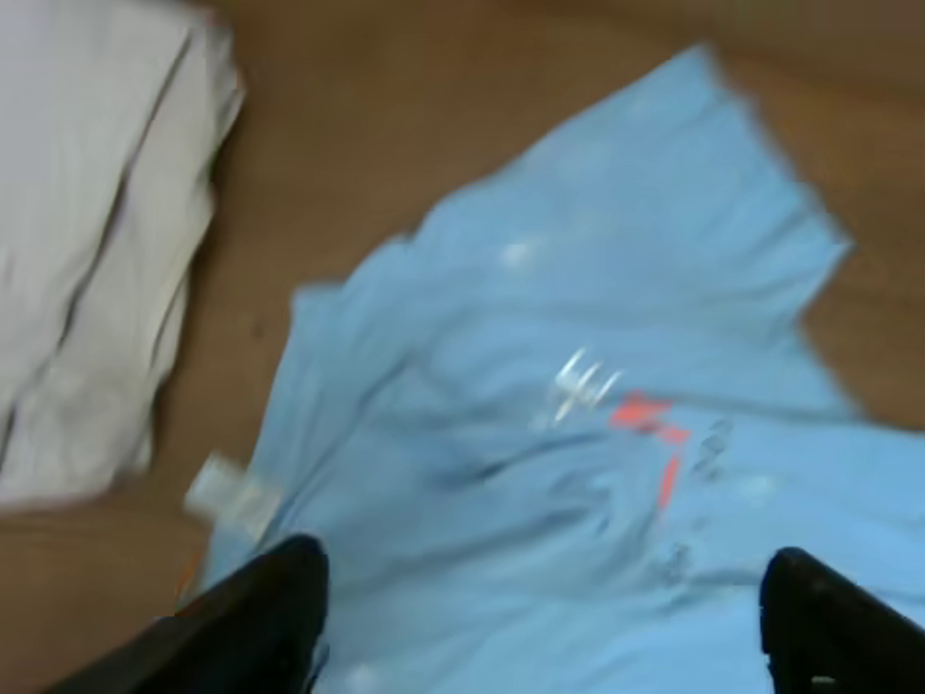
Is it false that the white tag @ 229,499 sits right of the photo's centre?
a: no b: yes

b: yes

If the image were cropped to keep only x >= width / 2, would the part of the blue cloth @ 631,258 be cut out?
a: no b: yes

a: no

